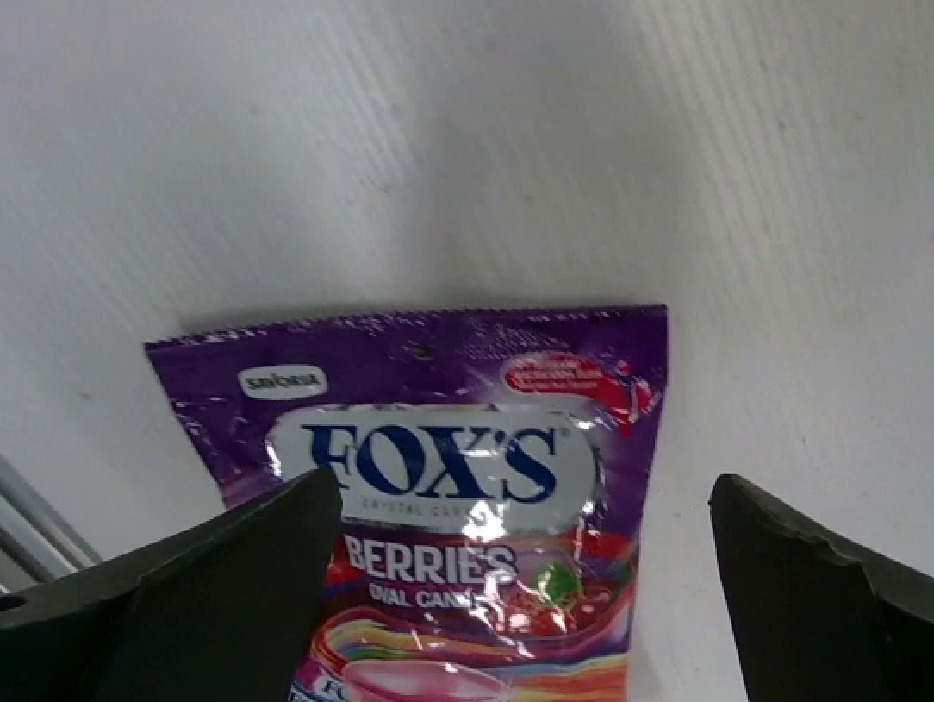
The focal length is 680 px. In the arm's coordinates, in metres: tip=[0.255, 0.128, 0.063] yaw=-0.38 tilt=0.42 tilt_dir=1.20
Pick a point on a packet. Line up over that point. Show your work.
Packet: at (485, 438)
Where the gripper would land: (528, 425)
Offset right in the image ≈ -0.012 m
Offset up in the image ≈ -0.004 m
Image right, in the arm's axes = (cos(yaw), sin(yaw)) = (cos(-0.38), sin(-0.38)) = (0.929, -0.371)
Image up, in the arm's axes = (-sin(yaw), cos(yaw)) = (0.371, 0.929)
Move = offset right × image right + offset up × image up = -0.012 × (0.929, -0.371) + (-0.004) × (0.371, 0.929) = (-0.013, 0.001) m
Goal = tip + move = (0.255, 0.128) + (-0.013, 0.001) = (0.242, 0.129) m
Length of the move = √((-0.013)² + 0.001²) = 0.013 m
Lined up already (within 0.02 m)? 0.013 < 0.02, so yes
